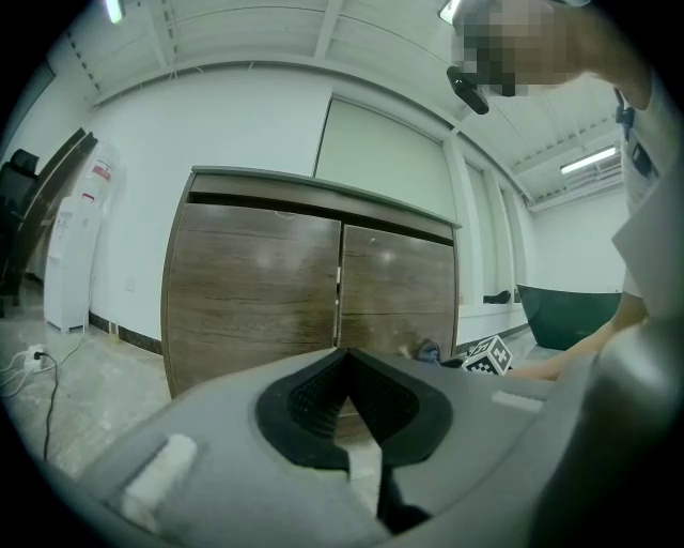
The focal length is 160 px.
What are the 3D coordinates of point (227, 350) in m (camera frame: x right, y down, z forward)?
(-0.228, 0.160, 0.257)

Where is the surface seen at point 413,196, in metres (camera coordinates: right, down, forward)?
(0.637, -0.663, 1.306)

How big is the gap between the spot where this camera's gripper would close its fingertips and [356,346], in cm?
25.2

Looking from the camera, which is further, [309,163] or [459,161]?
[459,161]

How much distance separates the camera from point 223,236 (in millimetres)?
276

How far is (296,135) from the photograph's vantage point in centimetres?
91.1

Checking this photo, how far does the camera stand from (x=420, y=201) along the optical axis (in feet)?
4.34

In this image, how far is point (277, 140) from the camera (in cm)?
86.6

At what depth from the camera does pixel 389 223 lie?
393mm

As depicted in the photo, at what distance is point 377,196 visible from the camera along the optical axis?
0.38 meters

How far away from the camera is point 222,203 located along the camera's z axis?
0.28 metres

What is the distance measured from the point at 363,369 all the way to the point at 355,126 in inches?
72.16

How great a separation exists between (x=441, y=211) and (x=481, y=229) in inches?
29.94

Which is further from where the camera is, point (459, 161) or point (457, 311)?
point (459, 161)

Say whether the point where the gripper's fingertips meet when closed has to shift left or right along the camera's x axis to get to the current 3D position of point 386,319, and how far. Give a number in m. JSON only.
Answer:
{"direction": "right", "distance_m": 0.095}

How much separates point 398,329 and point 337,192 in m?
0.36

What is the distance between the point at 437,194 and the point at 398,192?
1.693ft

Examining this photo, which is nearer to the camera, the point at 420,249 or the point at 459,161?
the point at 420,249

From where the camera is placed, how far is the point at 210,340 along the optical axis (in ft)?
0.81

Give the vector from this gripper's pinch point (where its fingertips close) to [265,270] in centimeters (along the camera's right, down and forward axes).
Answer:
(-16.0, -5.2, 18.8)

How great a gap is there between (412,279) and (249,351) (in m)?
0.41

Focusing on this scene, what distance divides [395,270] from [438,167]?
6.066 ft

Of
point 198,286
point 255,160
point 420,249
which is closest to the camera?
point 198,286

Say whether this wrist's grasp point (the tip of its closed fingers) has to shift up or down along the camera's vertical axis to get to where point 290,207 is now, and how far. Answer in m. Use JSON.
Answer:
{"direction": "up", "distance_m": 0.190}

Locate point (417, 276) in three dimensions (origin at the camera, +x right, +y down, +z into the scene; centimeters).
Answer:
(19.7, 1.8, 40.0)

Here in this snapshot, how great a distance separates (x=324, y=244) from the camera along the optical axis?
1.110ft

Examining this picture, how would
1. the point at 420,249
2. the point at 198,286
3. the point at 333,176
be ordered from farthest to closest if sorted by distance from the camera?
the point at 333,176
the point at 420,249
the point at 198,286
